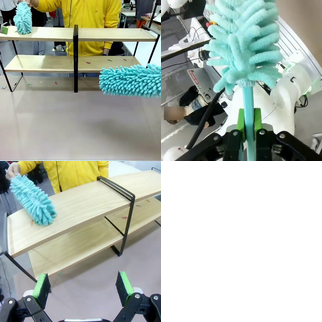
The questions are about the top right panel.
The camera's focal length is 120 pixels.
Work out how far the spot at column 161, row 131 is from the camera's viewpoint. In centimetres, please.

Roughly 187.9 cm.

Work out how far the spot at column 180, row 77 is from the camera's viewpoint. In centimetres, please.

Roughly 286.5 cm.

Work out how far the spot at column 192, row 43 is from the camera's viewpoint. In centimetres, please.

Roughly 89.9 cm.

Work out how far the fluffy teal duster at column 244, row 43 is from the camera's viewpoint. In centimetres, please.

Roughly 9.3 cm.

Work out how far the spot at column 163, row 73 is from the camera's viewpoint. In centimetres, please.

Roughly 266.1 cm.

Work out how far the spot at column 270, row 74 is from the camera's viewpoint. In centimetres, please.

Roughly 9.9 cm.

